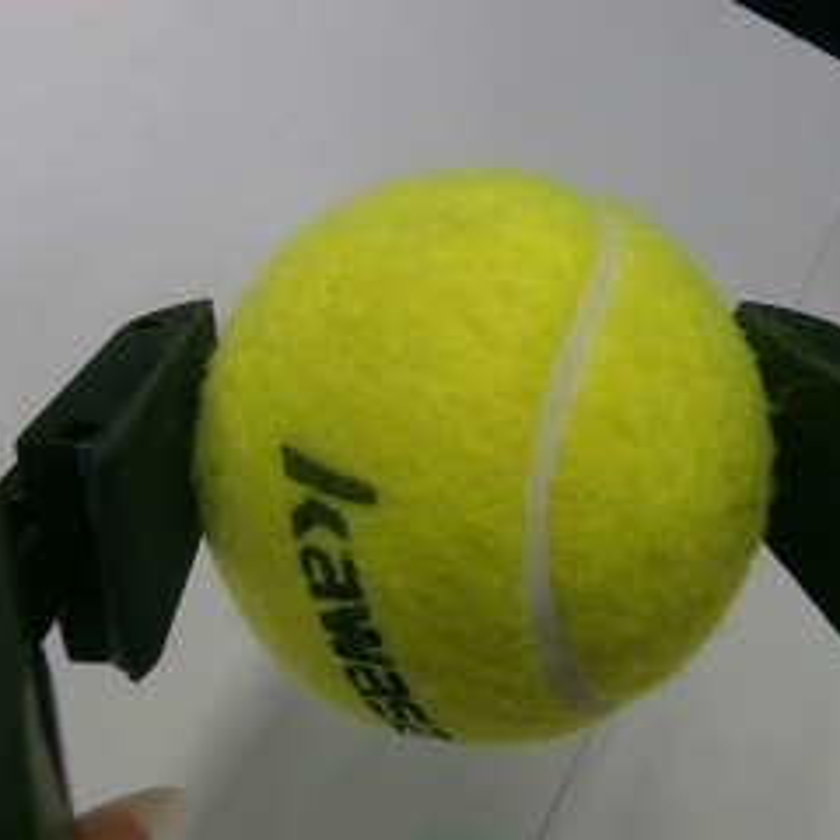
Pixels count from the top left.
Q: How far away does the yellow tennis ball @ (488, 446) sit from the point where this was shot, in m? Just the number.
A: 0.069
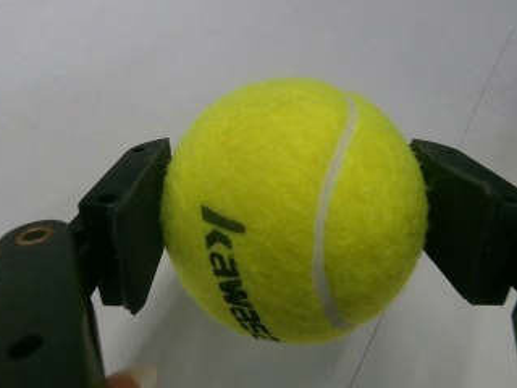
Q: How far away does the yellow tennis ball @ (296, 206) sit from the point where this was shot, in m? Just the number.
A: 0.068
